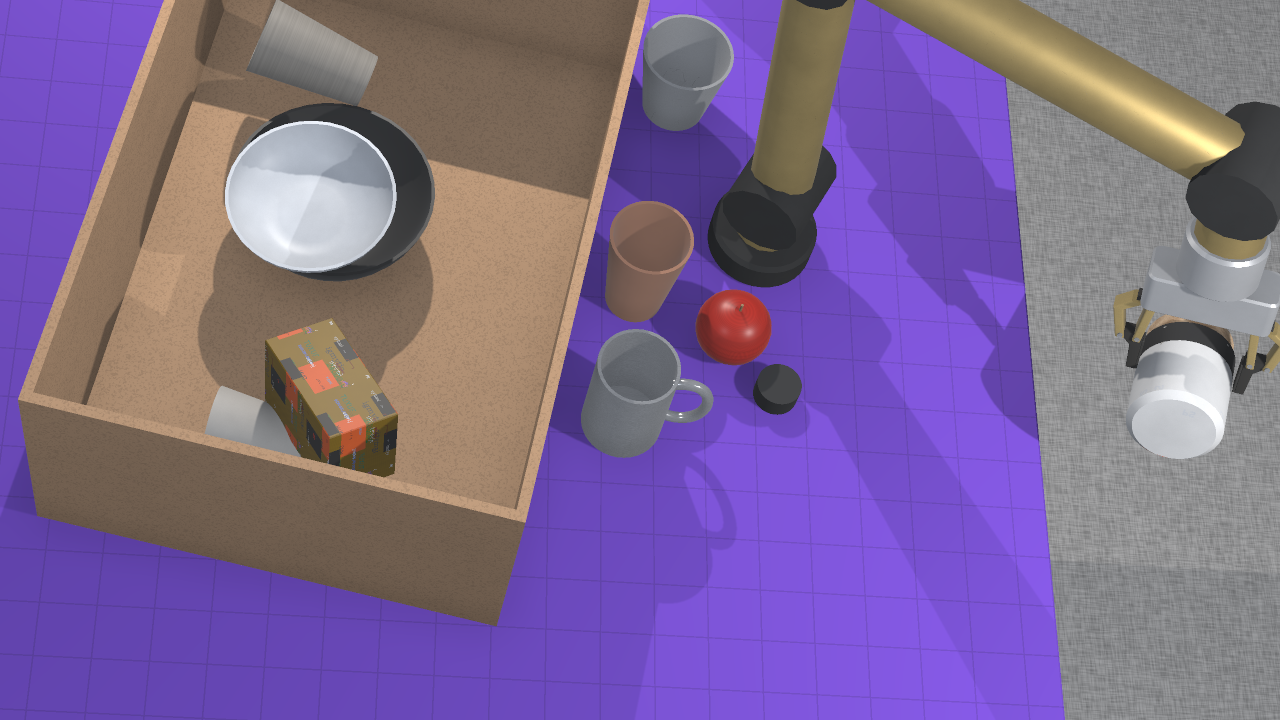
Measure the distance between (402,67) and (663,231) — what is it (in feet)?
1.06

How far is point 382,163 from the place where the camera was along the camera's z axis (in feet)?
6.91

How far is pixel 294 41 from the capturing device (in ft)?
6.97

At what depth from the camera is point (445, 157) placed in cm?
223.5

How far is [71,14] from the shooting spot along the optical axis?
2248 mm

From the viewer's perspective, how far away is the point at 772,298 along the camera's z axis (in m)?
2.22

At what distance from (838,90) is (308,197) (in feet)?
1.82

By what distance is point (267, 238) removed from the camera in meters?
2.09

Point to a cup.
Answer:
(649, 249)

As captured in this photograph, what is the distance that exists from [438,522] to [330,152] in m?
0.42

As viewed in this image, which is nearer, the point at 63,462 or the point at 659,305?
the point at 63,462

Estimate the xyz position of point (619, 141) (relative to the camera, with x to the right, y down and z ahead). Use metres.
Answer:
(-0.020, -0.210, 2.278)

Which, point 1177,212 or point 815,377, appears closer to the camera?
point 815,377

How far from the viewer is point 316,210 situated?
2.11 metres

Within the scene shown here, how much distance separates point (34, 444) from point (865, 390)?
756 mm

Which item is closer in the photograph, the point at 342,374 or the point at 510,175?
the point at 342,374

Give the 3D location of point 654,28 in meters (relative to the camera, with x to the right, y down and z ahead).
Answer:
(0.014, -0.312, 2.236)

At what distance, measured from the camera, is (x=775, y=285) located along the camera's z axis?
222.3 cm

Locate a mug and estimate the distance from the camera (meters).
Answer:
(636, 378), 2.134 meters
